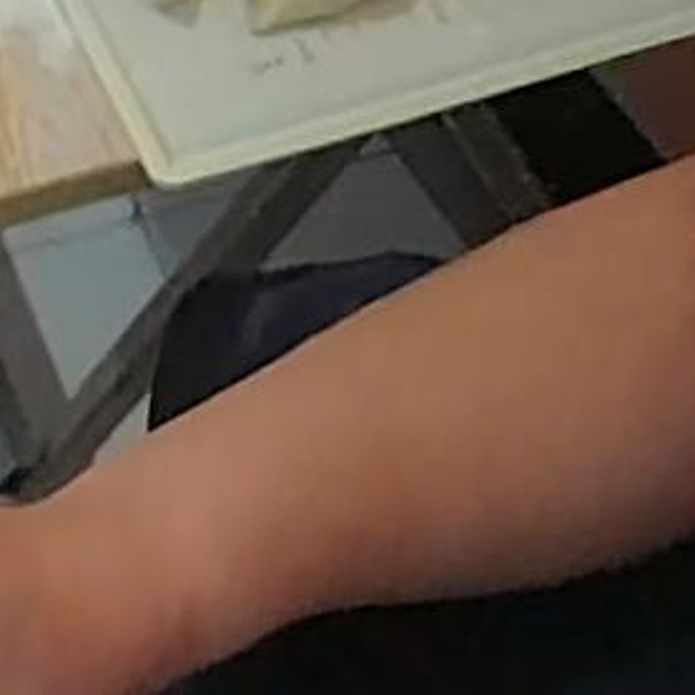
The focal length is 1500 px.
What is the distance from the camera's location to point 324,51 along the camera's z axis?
1.518 ft

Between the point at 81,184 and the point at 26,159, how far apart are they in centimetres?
1.7

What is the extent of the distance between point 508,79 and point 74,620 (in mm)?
234

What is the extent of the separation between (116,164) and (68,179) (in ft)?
0.049

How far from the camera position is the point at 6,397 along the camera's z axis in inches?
35.91

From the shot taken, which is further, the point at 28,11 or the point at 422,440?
the point at 28,11

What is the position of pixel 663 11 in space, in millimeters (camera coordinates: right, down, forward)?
(101, -108, 488)

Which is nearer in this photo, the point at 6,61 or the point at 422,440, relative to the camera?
the point at 422,440

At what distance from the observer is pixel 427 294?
0.402 metres

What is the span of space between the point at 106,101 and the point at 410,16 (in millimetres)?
102

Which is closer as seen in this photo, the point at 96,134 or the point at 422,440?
the point at 422,440

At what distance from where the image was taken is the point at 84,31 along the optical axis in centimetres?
45.6

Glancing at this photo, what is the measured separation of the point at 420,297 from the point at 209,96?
98 millimetres

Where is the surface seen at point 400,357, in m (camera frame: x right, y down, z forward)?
(0.013, 0.002, 0.383)

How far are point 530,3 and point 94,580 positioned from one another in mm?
254

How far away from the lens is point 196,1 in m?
0.461

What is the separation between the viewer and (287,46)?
46.1 cm

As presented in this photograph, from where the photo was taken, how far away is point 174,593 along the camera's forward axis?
329mm

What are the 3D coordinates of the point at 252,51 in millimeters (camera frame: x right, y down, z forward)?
(-29, -91, 459)

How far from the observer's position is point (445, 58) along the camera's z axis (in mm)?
465

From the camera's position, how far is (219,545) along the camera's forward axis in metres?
0.339
